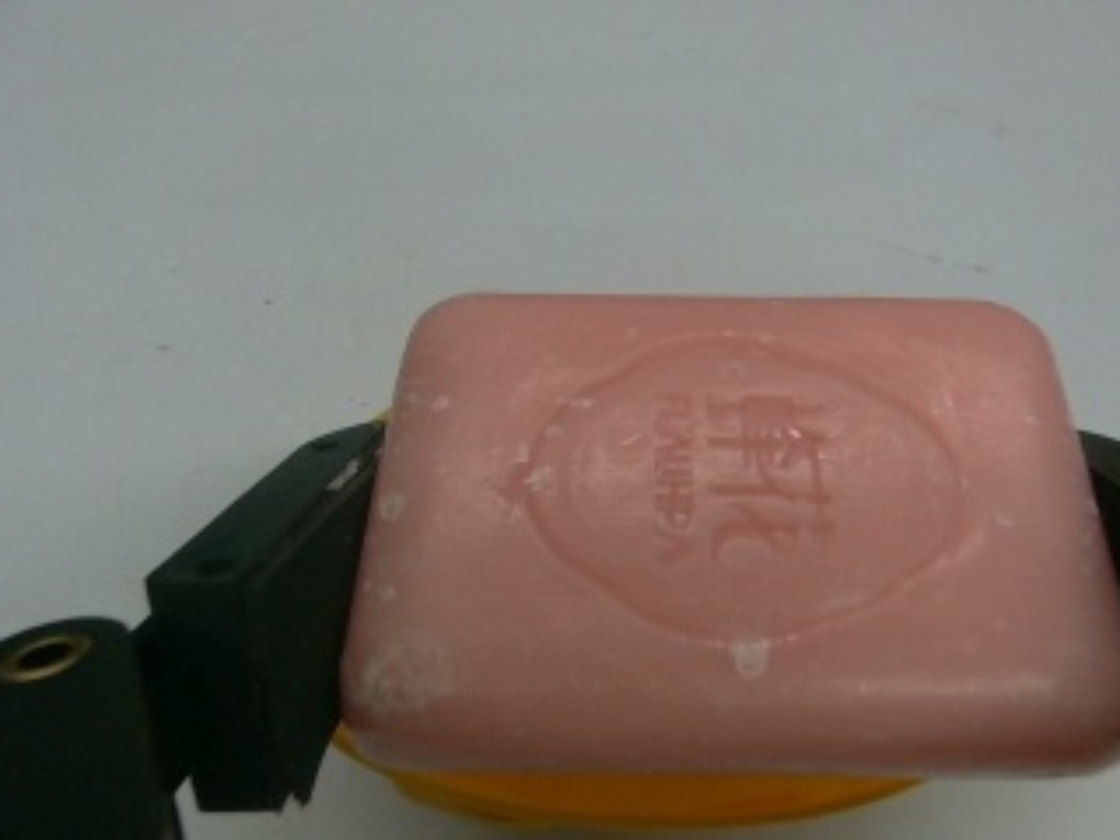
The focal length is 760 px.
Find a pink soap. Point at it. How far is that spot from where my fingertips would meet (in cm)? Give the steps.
Where the fingertips would meet: at (702, 470), depth ≈ 11.4 cm
Pink soap: at (736, 526), depth ≈ 6.6 cm
Ahead = object depth - fingertip depth = 6.6 - 11.4 = -4.8 cm
Right of the fingertips ≈ -0.1 cm
Down from the fingertips ≈ 0.2 cm
Straight-line distance = sqrt(ahead^2 + right^2 + down^2) = sqrt((-4.8)^2 + (-0.1)^2 + 0.2^2) = 4.8 cm
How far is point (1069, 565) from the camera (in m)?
0.067
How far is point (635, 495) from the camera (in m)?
0.068
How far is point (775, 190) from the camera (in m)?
0.230
